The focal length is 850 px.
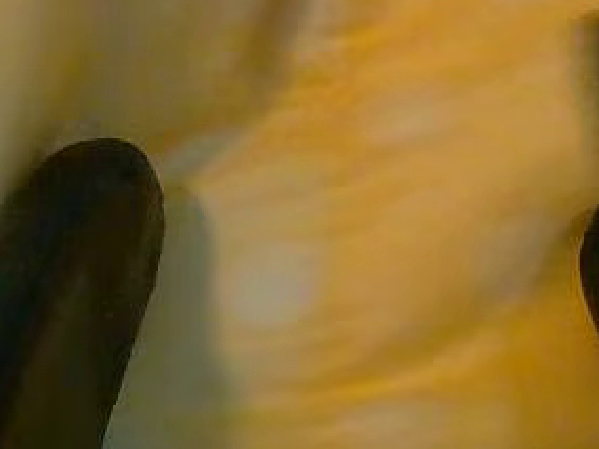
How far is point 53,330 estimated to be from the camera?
7.0 cm

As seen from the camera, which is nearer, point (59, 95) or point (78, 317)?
point (78, 317)

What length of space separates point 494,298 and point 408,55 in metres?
0.037

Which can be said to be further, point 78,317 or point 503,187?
point 503,187

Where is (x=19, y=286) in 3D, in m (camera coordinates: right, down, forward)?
(-0.023, 0.005, 0.070)

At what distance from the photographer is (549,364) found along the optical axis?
99mm

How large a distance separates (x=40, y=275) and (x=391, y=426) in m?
0.045

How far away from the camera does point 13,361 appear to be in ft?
0.210

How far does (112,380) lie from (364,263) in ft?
0.108

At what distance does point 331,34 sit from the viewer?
0.381ft

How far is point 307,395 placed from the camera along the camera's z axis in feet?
0.327

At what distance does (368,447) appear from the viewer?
9.7 centimetres

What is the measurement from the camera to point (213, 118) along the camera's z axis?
0.111 metres

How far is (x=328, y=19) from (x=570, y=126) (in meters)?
0.036

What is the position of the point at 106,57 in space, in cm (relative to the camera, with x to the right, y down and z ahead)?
(-2.4, -2.1, 10.4)

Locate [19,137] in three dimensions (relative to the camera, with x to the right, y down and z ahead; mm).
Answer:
(-31, -10, 95)

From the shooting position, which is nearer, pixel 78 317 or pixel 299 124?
pixel 78 317

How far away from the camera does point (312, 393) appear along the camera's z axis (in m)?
0.100

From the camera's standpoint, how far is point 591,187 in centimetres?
10.5
